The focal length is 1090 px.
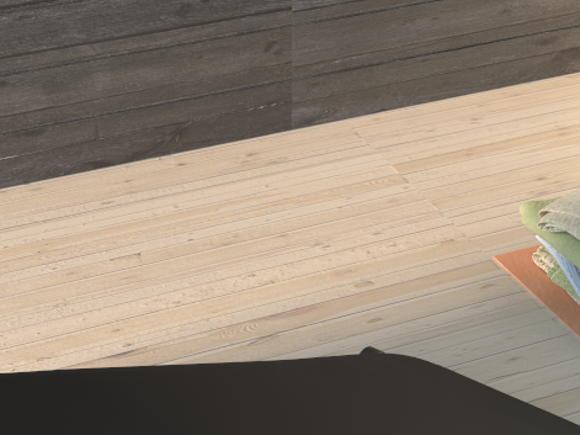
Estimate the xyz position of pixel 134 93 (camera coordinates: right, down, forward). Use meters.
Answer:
(-0.33, -0.26, 2.30)

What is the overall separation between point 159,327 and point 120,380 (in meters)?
0.88

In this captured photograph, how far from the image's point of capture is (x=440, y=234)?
2.13 meters

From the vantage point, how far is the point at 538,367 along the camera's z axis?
1784 mm

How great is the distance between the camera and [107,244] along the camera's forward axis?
2.10m

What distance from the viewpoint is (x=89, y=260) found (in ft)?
6.72

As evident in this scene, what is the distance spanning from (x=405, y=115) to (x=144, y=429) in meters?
1.78

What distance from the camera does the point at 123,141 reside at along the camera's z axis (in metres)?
2.35

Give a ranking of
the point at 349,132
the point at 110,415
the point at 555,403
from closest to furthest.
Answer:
the point at 110,415 < the point at 555,403 < the point at 349,132

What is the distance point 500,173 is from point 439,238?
0.30 meters

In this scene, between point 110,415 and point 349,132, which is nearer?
point 110,415

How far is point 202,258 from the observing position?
6.75 feet

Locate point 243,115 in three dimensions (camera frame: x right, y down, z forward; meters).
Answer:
(-0.10, -0.23, 2.44)

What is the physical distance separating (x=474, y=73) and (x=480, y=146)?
0.27m

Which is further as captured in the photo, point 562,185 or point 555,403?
point 562,185

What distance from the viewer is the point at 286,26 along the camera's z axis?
7.80 ft

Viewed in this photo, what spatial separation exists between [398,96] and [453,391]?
4.08ft

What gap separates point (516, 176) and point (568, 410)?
0.74 meters

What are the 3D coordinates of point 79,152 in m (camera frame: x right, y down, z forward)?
(-0.45, -0.14, 2.32)

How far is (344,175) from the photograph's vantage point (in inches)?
91.6

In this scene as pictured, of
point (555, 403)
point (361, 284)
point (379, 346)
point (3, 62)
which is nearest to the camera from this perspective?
point (555, 403)

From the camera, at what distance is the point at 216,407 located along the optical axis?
3.33 feet

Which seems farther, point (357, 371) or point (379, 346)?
point (379, 346)
